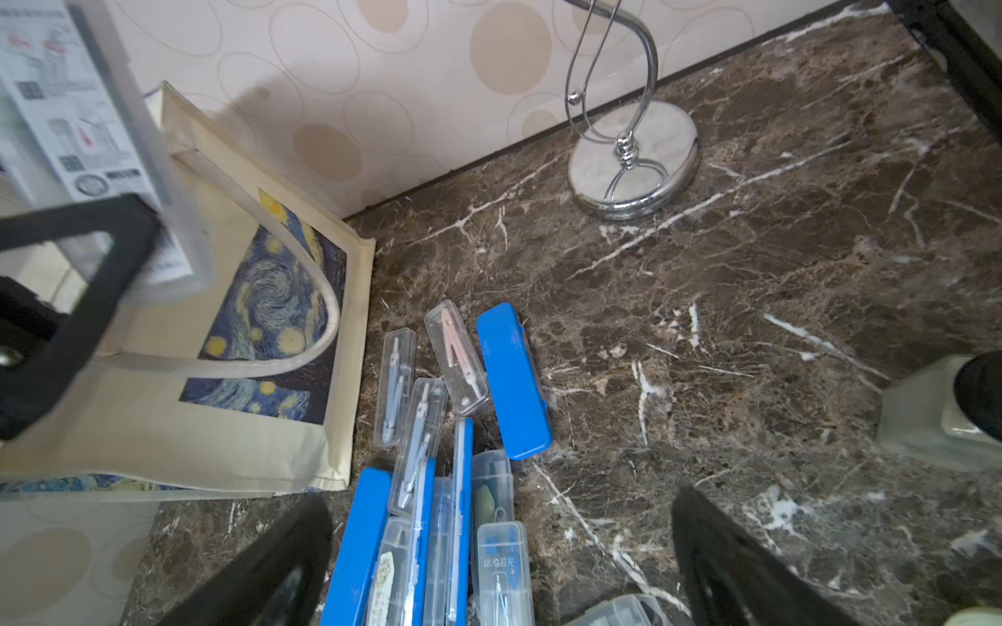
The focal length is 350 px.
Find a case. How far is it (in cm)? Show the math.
Position in the image: (461, 366)
Endpoints: (440, 303), (475, 410)
Span in the image = √((475 - 440)² + (410 - 303)²) = 113 px
Actual span ≈ 14.2 cm
Distance from the camera = focal length × actual span / span in the image = 350 × 14.2 / 113 = 44.0 cm
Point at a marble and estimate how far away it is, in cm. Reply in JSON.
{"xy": [725, 324], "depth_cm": 31.0}
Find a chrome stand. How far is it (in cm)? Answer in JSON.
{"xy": [628, 179], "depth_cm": 38.7}
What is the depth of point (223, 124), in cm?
53.5
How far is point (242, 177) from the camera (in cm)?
37.0
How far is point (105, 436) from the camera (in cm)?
25.7
